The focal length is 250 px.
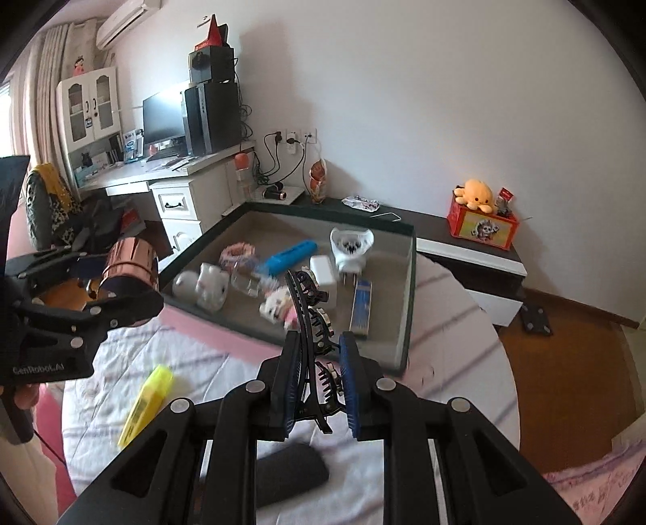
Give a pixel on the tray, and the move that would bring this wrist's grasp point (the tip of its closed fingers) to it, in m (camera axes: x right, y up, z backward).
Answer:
(408,291), offset (0.096, 0.021, -0.127)

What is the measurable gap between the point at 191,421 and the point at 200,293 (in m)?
0.22

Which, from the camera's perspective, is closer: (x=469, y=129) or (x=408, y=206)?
(x=469, y=129)

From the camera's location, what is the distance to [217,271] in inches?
10.54

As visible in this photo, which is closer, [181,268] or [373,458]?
[373,458]

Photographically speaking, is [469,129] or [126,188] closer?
[469,129]

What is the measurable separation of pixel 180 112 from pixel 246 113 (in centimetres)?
41.5

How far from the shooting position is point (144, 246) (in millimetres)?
150

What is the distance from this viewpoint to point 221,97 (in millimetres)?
918

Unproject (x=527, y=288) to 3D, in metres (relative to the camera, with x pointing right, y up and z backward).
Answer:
(1.375, -0.078, -1.202)

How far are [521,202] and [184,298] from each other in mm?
1481

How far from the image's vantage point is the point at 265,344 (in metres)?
0.20

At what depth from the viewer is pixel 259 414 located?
2.59 inches

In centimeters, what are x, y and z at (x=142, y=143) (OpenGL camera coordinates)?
(-140.0, 106.1, -140.5)

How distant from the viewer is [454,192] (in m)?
0.97

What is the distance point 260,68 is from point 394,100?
0.72 m

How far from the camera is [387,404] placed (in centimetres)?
6.7

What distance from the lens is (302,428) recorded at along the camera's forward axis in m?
0.18
